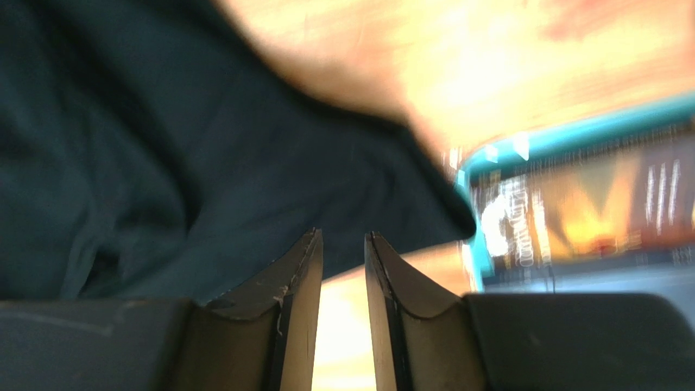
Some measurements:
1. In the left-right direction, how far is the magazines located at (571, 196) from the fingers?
124 millimetres right
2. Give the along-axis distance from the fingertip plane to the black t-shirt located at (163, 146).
about 84 millimetres
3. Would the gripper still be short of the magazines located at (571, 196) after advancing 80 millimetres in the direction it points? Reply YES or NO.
NO
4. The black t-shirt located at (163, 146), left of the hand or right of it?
left
